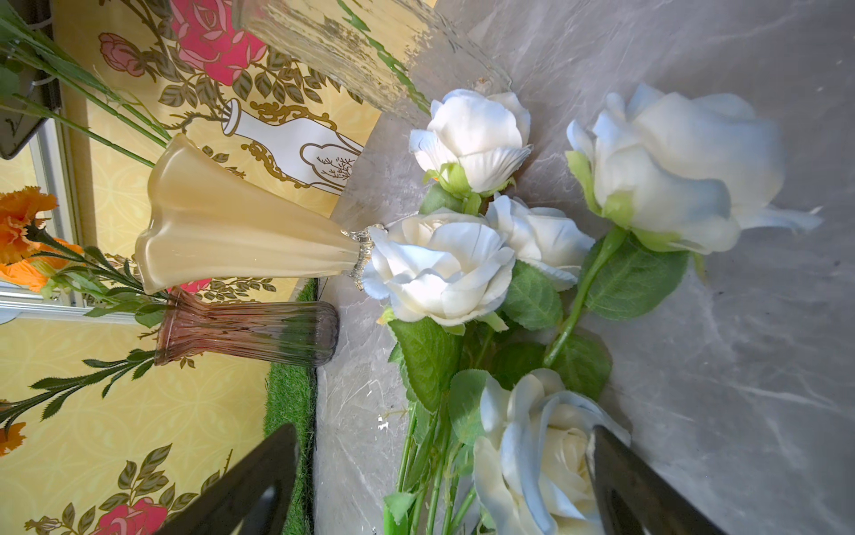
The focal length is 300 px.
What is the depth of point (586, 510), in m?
0.131
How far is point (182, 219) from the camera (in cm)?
25.9
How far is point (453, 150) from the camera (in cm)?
18.4
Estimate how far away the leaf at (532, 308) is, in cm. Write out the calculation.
Physical span ≈ 3.5 cm
Opposite edges: (526, 328), (543, 274)
Apparent span = sqrt((543 - 526)^2 + (328 - 274)^2) = 57 px
Depth = focal length * physical span / apparent span = 300 * 3.5 / 57 = 18.4 cm
